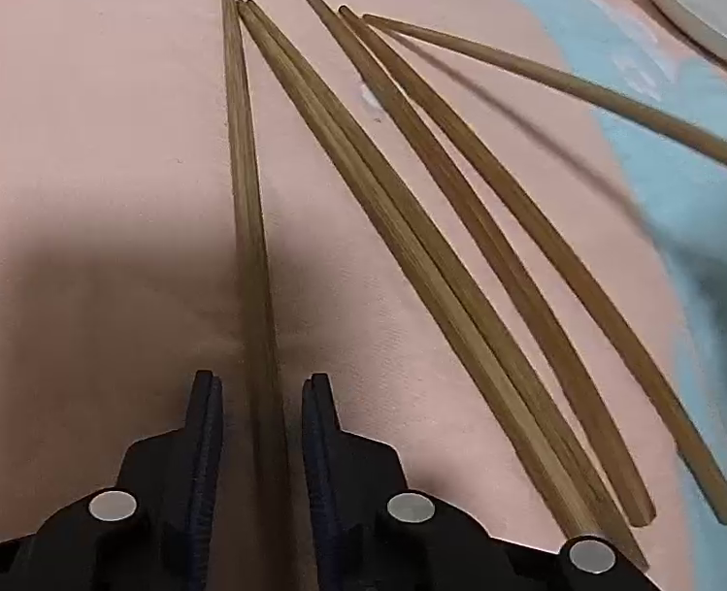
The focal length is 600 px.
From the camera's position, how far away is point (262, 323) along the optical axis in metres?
0.139

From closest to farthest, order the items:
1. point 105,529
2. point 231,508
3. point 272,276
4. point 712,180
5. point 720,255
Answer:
1. point 105,529
2. point 231,508
3. point 272,276
4. point 720,255
5. point 712,180

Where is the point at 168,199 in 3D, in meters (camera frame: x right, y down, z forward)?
(-0.051, -0.025, 0.151)

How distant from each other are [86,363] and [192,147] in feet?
0.243

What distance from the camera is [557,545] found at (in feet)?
0.429

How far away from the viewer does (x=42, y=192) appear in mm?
140

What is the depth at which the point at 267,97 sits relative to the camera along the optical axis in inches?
7.35

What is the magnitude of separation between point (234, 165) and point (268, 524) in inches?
3.91

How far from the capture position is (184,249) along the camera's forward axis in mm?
144

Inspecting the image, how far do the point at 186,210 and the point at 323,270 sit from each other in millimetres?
39

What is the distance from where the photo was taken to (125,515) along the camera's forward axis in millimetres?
73

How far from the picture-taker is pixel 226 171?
0.163 m

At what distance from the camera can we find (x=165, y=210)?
0.149 metres

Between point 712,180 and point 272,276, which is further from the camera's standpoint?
point 712,180

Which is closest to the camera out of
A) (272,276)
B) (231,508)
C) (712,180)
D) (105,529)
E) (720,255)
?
(105,529)

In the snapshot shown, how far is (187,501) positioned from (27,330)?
6.8 cm

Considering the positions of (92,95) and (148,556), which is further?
(92,95)

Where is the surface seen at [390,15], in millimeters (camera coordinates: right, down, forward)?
(15, -123, 244)

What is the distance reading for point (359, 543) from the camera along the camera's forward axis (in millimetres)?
78

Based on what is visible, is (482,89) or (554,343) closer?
(554,343)

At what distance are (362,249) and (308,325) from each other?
3.0 cm

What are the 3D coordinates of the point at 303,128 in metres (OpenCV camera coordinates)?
(-0.018, -0.053, 0.183)

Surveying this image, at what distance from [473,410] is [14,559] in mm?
108
